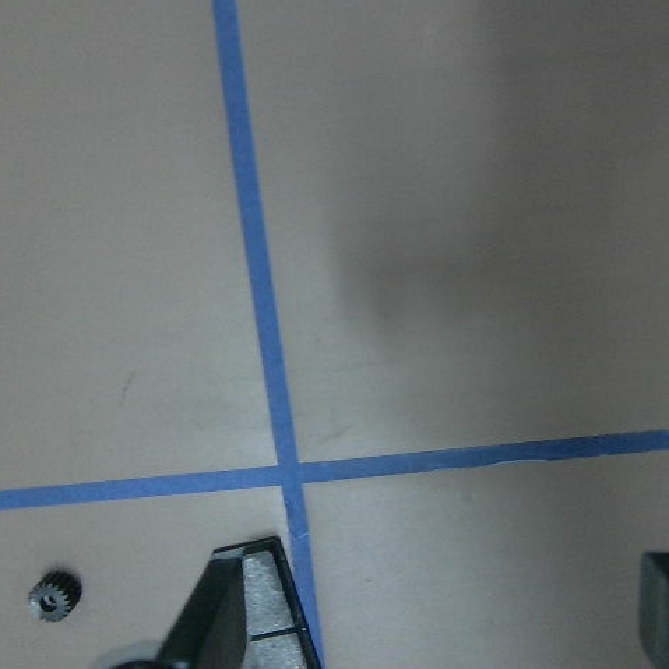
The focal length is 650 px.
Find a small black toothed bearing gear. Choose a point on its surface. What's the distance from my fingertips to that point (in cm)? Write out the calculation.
Where the fingertips would meet: pixel (438, 568), depth ≈ 16.0 cm
Small black toothed bearing gear: pixel (53, 598), depth ≈ 31.9 cm
Forward = object depth - fingertip depth = 31.9 - 16.0 = 15.9 cm
Right of the fingertips ≈ -17.7 cm
Down from the fingertips ≈ 7.2 cm
Straight-line distance = sqrt(forward^2 + right^2 + down^2) = sqrt(15.9^2 + (-17.7)^2 + 7.2^2) = 24.9 cm
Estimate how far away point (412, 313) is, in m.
0.286
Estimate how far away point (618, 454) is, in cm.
29.7
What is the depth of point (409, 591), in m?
0.314
